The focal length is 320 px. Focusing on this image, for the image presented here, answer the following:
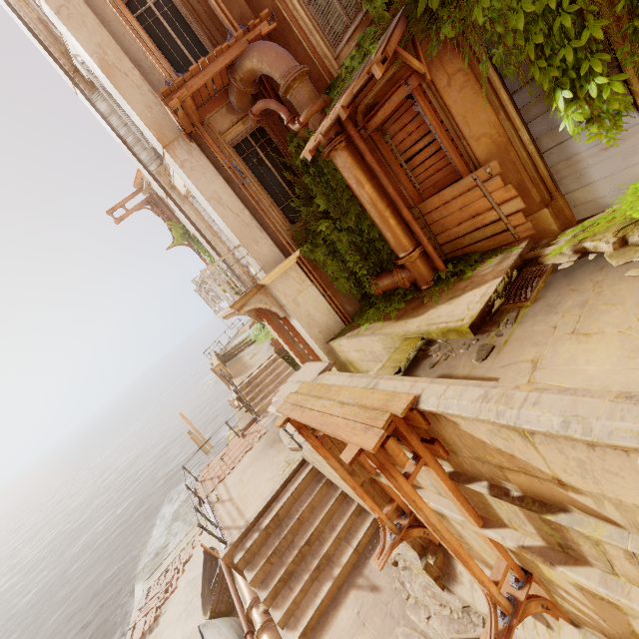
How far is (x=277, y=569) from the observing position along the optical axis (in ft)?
24.7

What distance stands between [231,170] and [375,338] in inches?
219

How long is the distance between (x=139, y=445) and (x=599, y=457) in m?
80.6

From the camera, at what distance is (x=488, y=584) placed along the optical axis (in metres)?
3.21

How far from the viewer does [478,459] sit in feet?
8.85

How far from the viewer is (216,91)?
7.98 meters

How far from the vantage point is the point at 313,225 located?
852 cm

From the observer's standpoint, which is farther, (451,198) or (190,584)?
(190,584)

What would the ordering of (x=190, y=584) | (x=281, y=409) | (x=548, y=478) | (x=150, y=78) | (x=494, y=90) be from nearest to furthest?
(x=548, y=478)
(x=281, y=409)
(x=494, y=90)
(x=150, y=78)
(x=190, y=584)

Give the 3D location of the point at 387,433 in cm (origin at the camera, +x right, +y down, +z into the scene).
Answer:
(61, 103, 287)

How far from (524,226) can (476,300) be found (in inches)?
76.2

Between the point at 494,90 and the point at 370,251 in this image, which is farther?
the point at 370,251

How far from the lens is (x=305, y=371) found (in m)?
5.11

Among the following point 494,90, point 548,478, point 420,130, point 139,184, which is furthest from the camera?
point 139,184

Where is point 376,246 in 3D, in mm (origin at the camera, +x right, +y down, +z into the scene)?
(1457, -1863, 8109)

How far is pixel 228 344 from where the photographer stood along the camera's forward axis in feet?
95.1

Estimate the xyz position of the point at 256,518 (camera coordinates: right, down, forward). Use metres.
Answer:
(-1.69, 5.31, 8.52)

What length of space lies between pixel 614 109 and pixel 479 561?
21.3 feet

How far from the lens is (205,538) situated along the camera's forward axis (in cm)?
2008

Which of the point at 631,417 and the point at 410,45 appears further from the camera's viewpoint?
the point at 410,45

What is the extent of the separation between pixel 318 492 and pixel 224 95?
33.2 ft

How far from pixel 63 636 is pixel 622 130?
41128 millimetres

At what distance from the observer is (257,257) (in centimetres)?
841
